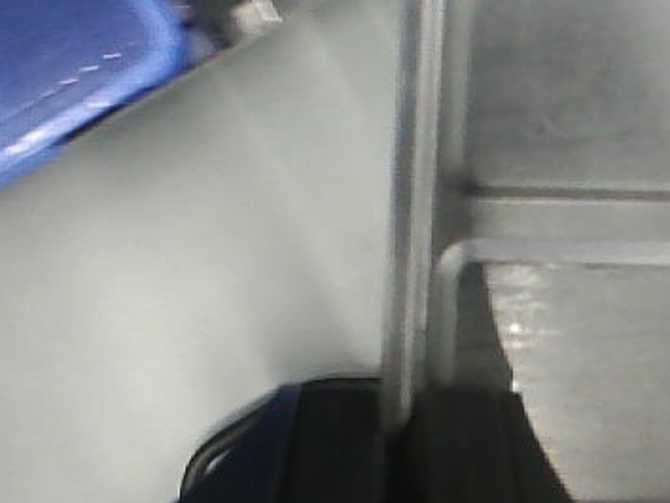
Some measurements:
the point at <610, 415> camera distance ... 146 millimetres
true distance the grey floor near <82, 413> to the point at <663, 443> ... 837 millimetres
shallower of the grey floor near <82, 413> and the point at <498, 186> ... The point at <498, 186>
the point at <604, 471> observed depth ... 149 millimetres
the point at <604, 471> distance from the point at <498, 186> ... 52 millimetres
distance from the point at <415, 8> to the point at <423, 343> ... 43 millimetres
